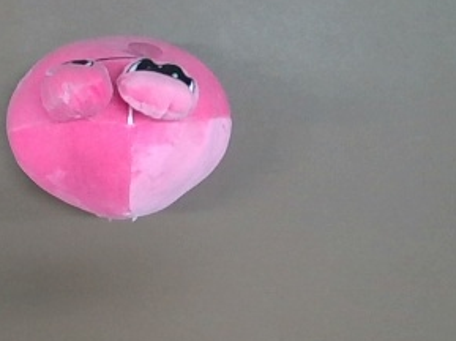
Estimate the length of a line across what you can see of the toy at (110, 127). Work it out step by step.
True span: about 18.9 cm
Edge pixels: (7, 127), (231, 127)
Apparent span = 231 - 7 = 224 px
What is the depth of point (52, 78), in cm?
41.1
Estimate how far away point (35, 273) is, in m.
0.622
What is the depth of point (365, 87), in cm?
58.3
